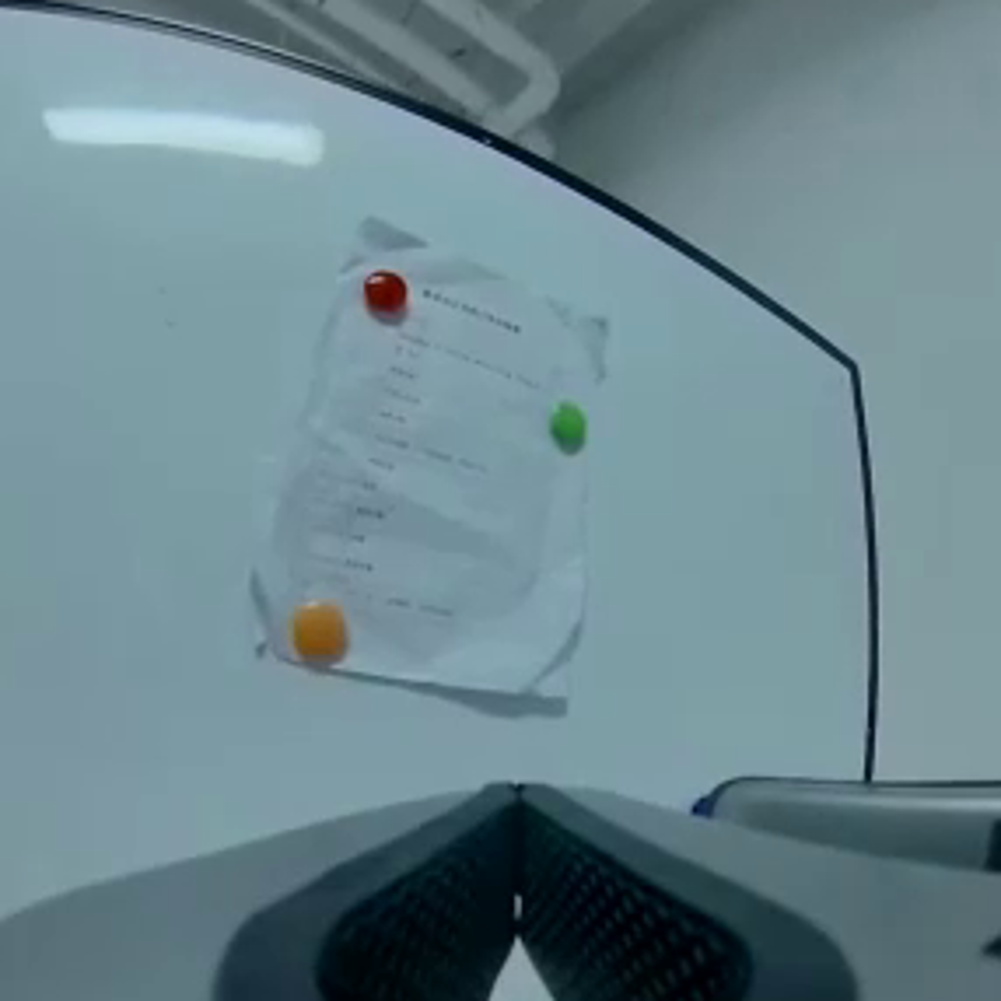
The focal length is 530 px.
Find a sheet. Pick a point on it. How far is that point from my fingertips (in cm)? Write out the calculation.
Where the fingertips would meet: at (544, 766), depth ≈ 11.0 cm
Sheet: at (425, 488), depth ≈ 32.2 cm
Forward = object depth − fingertip depth = 32.2 − 11.0 = 21.2 cm
Right of the fingertips ≈ -5.9 cm
Down from the fingertips ≈ -7.5 cm
Total distance = √(forward² + right² + down²) = √(21.2² + (-5.9)² + (-7.5)²) = 23.2 cm
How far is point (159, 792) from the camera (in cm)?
22.7
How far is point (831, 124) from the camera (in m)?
0.886
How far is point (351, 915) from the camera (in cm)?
6.2
